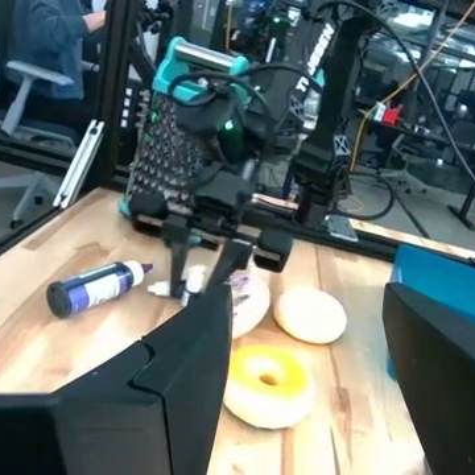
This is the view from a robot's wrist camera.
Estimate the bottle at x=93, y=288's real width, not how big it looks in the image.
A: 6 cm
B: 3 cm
B
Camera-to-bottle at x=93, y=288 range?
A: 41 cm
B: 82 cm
A
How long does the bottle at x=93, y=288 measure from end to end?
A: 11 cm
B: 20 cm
A
